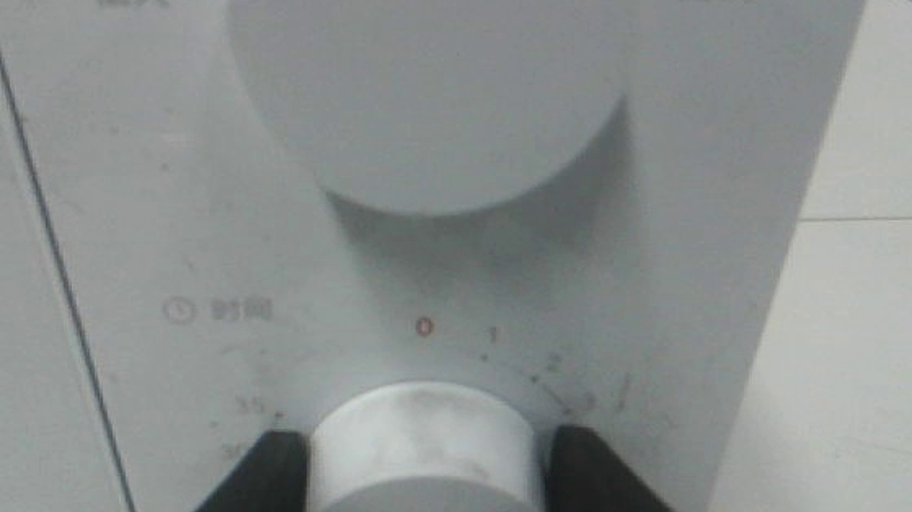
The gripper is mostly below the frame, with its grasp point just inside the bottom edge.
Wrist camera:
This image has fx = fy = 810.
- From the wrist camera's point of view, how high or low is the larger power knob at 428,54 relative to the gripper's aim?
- Up by 6.5cm
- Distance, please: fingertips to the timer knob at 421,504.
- Approx. 1.4cm
